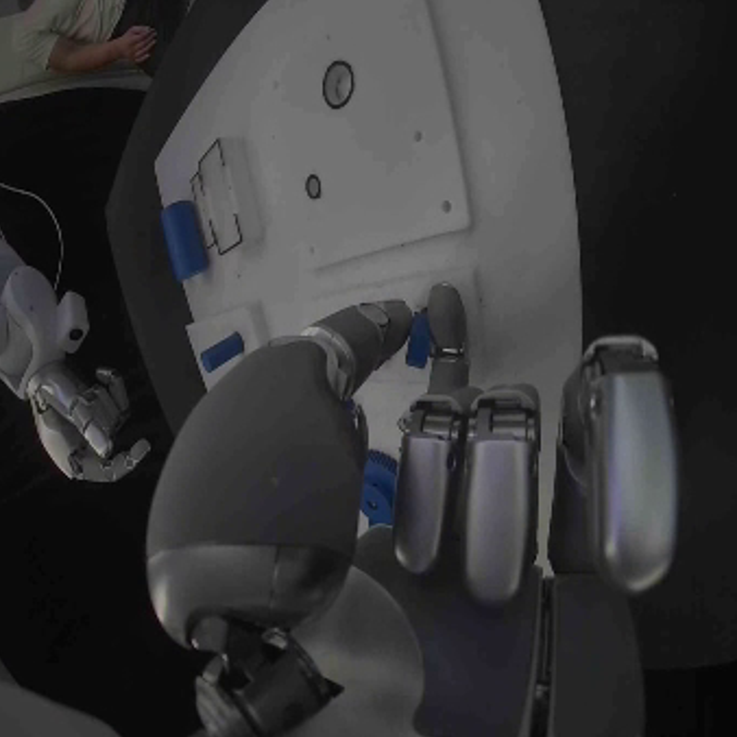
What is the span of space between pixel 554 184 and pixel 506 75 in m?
0.045

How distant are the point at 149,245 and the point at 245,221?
0.938 ft

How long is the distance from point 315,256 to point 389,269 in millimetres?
50

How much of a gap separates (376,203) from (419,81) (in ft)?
0.178

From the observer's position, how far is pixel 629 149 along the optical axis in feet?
0.270

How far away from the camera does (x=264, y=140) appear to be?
0.589ft

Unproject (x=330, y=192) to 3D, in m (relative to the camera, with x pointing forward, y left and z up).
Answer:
(0.159, 0.023, 0.080)

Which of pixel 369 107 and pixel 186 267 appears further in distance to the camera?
pixel 186 267

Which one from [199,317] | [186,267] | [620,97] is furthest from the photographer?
[199,317]

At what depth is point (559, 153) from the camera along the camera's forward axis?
0.098 m

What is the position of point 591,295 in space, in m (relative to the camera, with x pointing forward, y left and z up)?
(0.113, -0.104, 0.027)

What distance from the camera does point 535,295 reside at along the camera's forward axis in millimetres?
127

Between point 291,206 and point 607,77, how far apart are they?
0.621 ft

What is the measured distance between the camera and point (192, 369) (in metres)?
0.392

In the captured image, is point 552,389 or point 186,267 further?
point 186,267

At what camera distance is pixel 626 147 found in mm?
83

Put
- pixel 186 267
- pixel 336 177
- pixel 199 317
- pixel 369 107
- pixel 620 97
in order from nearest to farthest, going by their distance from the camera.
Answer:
pixel 620 97 → pixel 369 107 → pixel 336 177 → pixel 186 267 → pixel 199 317

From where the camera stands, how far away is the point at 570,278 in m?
0.115

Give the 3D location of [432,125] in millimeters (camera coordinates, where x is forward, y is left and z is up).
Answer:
(116, -28, 89)

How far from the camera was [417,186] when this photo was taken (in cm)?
13.1

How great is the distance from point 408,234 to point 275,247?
11.3 cm

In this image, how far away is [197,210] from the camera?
0.248 metres

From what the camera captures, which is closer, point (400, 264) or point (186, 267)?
point (400, 264)
